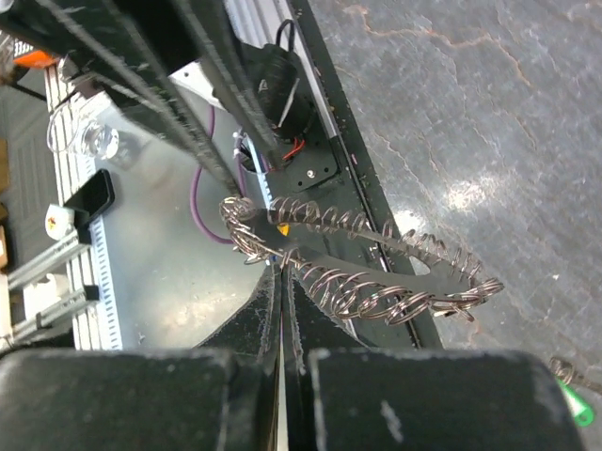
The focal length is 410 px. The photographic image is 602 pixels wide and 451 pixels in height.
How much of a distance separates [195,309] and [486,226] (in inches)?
16.12

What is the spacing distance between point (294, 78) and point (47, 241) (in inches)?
89.31

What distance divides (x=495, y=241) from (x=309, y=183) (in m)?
0.227

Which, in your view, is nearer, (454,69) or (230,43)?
(230,43)

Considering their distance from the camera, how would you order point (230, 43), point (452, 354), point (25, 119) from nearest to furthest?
point (452, 354) → point (230, 43) → point (25, 119)

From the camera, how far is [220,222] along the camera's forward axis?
1.963 ft

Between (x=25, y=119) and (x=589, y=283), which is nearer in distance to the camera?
(x=589, y=283)

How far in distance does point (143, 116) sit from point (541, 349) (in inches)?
15.91

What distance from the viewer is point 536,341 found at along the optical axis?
39.4 centimetres

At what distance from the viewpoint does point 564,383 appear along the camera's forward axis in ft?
1.237

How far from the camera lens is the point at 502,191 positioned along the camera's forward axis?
42.6cm

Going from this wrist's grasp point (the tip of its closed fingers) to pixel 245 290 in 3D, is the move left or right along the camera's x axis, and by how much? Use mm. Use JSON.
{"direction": "left", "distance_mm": 69}

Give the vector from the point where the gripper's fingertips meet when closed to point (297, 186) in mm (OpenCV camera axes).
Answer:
(2, -69, 388)

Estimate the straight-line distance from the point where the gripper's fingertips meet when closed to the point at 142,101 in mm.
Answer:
86

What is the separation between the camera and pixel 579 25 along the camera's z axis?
0.413 m

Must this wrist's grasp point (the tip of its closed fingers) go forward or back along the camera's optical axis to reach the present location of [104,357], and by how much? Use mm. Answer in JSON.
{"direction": "back", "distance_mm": 116}

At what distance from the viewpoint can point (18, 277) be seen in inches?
32.24

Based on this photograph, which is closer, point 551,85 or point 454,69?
point 551,85

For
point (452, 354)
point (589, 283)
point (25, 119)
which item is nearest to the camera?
point (452, 354)

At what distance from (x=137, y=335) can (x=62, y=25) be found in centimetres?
59.0

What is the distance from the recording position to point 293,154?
1.781ft

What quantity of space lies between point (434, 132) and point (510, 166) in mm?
90

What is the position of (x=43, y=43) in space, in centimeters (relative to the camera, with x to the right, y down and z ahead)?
(-28.3, -20.0, 43.3)

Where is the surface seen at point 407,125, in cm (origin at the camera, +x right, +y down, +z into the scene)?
(12.6, -11.9, 48.5)

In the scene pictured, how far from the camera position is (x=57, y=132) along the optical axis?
85.4cm

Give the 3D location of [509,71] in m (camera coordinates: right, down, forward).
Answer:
(0.223, -0.165, 0.439)

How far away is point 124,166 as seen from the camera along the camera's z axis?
0.726 meters
